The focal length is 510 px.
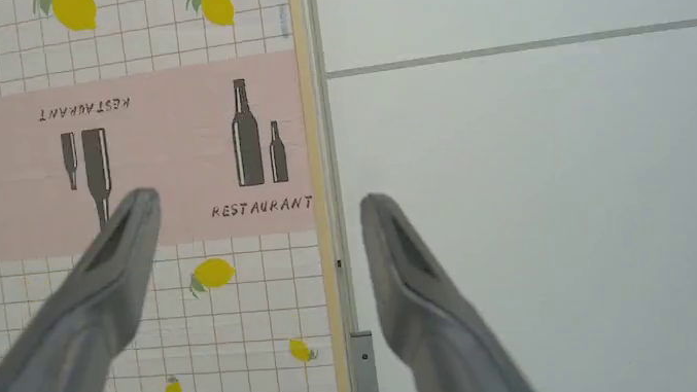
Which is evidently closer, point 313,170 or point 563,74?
point 313,170

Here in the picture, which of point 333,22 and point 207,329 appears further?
point 333,22

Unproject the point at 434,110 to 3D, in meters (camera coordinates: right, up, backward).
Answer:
(0.165, 0.168, -1.041)

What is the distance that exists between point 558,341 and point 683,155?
1.365 feet

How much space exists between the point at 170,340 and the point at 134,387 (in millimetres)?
113

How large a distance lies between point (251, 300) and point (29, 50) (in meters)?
0.60

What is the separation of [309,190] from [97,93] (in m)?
0.41

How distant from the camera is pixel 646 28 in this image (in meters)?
1.04

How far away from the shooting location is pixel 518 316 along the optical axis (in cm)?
108.3

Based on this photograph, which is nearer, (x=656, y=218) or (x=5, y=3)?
(x=5, y=3)

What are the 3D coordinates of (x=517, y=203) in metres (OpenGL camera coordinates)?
(0.316, -0.011, -1.064)

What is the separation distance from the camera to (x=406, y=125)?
1.04 meters

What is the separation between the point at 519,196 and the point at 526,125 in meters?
0.14

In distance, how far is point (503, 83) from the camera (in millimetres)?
1043

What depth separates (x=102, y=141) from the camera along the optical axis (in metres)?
0.83

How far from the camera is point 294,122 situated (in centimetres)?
84.7

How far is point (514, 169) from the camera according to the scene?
105.8 cm

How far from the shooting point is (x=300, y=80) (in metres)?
0.84

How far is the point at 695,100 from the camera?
3.480 feet

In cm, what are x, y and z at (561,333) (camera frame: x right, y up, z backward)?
(39.8, -26.1, -108.9)

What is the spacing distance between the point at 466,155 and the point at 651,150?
0.33 m
